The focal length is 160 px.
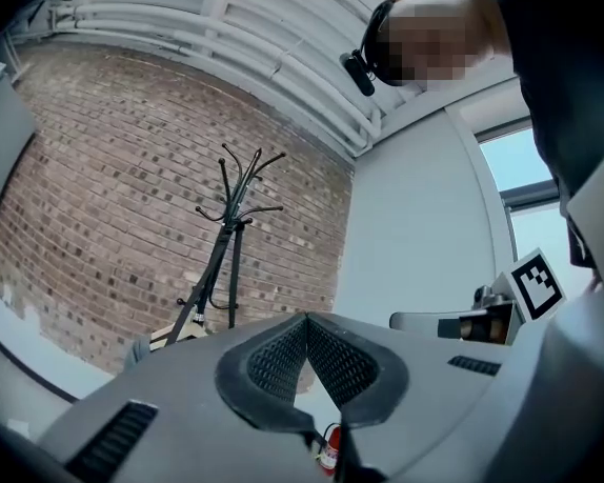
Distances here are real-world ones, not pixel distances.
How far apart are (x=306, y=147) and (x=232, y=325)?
1380mm

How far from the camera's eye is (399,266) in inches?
36.49

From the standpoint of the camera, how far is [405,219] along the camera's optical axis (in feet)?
3.253

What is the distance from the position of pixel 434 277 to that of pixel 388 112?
1.559m

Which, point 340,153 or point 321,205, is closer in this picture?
point 321,205

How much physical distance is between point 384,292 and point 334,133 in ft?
4.459

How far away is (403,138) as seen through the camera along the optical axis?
3.872 feet

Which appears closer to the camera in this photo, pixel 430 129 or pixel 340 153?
pixel 430 129

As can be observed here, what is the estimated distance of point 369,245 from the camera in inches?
45.88

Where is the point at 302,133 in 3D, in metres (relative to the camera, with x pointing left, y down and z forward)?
(-0.003, -0.974, 1.253)

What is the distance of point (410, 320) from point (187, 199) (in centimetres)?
100.9

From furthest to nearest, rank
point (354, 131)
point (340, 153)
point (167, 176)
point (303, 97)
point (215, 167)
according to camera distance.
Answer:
point (340, 153)
point (354, 131)
point (303, 97)
point (215, 167)
point (167, 176)

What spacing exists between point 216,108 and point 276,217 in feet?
3.014

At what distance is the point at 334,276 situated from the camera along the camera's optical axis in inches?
49.52

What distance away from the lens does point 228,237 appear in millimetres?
539

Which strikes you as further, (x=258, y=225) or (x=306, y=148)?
(x=306, y=148)

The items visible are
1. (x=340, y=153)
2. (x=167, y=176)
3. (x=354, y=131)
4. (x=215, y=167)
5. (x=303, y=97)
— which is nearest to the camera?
(x=167, y=176)

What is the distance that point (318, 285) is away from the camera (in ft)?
3.818

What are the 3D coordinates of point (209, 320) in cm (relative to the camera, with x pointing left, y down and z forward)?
(50.0, 43.3, 74.9)

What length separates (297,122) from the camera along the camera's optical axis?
123.6 cm

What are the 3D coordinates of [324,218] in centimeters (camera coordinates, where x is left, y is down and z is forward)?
(-18.3, -18.8, 126.8)

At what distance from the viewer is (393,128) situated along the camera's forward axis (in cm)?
118.4

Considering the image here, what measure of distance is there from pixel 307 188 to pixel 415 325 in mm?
1192
